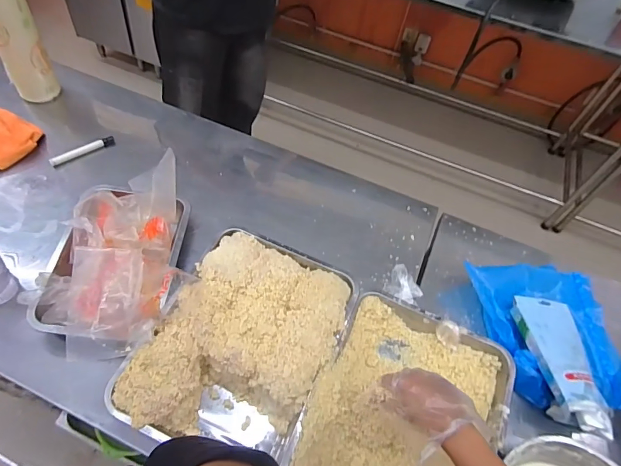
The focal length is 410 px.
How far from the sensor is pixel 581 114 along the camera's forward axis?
7.501ft

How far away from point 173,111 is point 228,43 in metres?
0.449

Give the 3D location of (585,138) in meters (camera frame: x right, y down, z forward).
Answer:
(1.472, -0.501, 2.328)

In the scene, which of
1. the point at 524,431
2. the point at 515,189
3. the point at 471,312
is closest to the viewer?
the point at 524,431

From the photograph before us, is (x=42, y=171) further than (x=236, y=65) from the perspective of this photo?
No

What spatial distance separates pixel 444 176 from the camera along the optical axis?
2.454m

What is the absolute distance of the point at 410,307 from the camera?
2.389 ft

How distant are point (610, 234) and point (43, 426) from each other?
2619 mm

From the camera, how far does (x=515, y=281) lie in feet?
2.620

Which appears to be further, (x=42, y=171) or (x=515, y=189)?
(x=515, y=189)

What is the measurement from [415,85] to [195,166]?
2.043 meters

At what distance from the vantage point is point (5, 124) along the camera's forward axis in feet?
2.838

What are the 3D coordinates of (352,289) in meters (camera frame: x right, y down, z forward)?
(0.074, 0.100, 0.724)

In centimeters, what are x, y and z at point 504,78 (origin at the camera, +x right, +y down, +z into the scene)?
(106.3, -84.5, 237.7)

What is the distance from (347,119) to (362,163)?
344 millimetres

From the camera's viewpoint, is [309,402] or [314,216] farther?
[314,216]

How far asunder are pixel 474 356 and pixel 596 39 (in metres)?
1.730

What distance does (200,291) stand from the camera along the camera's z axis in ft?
2.178

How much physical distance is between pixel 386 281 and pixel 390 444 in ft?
0.989

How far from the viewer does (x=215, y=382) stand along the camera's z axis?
0.635 m

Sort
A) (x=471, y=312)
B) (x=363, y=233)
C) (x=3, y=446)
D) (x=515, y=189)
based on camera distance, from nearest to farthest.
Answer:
1. (x=471, y=312)
2. (x=363, y=233)
3. (x=3, y=446)
4. (x=515, y=189)

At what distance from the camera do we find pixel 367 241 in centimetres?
85.7

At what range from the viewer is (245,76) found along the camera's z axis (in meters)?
1.450
